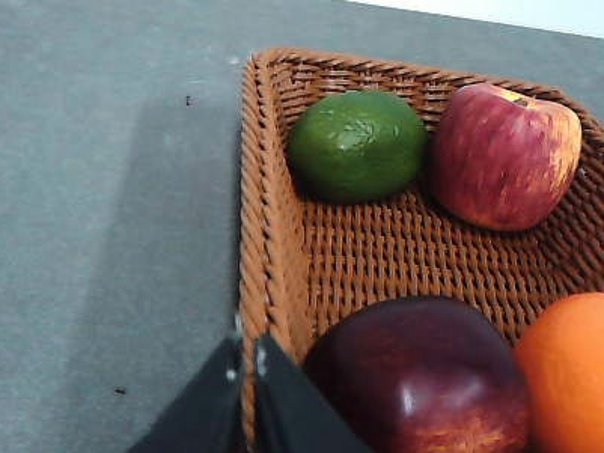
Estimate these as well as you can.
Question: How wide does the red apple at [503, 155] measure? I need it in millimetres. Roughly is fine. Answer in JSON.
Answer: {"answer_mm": 69}

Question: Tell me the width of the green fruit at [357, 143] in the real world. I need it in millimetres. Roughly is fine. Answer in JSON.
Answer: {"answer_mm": 70}

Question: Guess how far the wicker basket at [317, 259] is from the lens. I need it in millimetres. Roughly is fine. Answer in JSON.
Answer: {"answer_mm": 321}

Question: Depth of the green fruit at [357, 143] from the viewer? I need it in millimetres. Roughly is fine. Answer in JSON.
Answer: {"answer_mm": 333}

